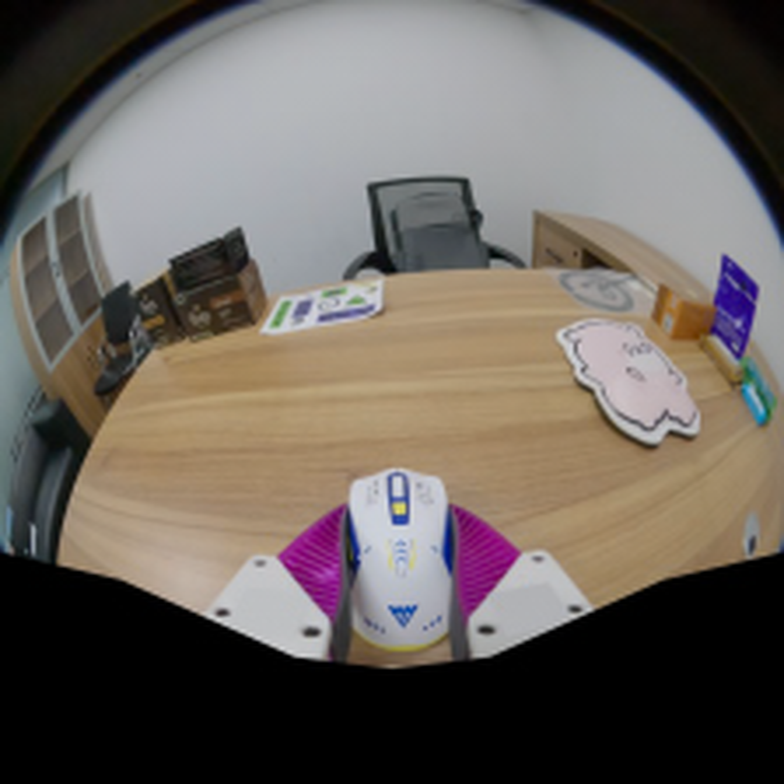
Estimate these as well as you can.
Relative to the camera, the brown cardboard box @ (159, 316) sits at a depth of forty-seven centimetres.
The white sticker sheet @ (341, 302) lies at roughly fifty centimetres from the camera.
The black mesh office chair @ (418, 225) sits ninety-nine centimetres from the camera.
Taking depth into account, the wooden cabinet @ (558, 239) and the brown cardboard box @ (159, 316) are one hundred twenty-eight centimetres apart.
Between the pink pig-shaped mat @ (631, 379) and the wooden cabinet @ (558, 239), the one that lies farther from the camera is the wooden cabinet.
